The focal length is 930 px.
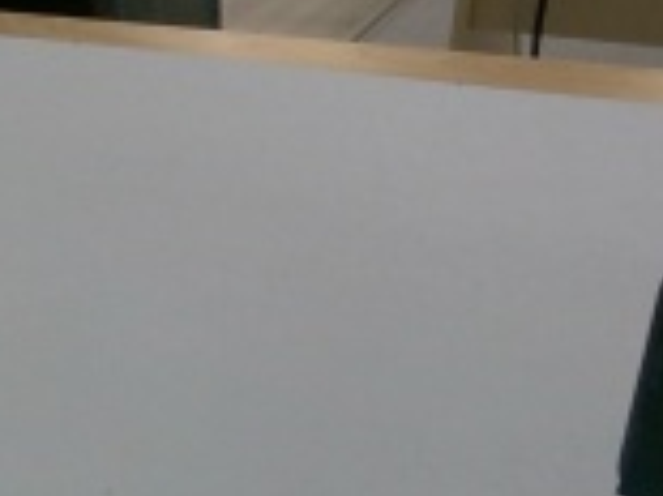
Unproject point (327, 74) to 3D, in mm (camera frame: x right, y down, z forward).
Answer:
(-5, -81, 456)

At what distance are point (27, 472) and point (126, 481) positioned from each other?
25mm

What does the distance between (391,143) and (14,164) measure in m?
0.152

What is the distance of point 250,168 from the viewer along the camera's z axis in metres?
0.366

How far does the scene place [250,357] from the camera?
10.28 inches

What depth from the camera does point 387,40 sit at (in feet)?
8.850

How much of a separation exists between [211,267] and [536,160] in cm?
13.9

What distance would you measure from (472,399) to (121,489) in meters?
0.094

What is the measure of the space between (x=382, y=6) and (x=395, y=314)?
2.782m

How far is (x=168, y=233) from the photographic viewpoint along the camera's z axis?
12.70 inches

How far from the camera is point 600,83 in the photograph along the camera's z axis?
1.620 ft

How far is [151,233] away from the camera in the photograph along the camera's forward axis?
1.057 feet

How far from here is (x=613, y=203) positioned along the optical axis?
345mm

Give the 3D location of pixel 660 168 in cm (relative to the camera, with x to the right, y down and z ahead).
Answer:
(11.5, -2.7, 36.9)

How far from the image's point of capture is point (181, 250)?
1.021 ft

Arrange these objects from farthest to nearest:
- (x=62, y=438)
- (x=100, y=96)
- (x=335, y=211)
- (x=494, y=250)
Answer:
(x=100, y=96), (x=335, y=211), (x=494, y=250), (x=62, y=438)

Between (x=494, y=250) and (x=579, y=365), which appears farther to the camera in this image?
(x=494, y=250)

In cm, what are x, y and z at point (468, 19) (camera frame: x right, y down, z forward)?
(21.3, -37.4, 166.4)

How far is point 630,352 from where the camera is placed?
26.8 cm

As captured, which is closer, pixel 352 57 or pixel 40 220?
pixel 40 220

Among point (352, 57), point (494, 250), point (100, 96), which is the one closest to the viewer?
point (494, 250)

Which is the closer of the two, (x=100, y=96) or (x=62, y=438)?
(x=62, y=438)

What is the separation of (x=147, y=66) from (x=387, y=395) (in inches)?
10.99
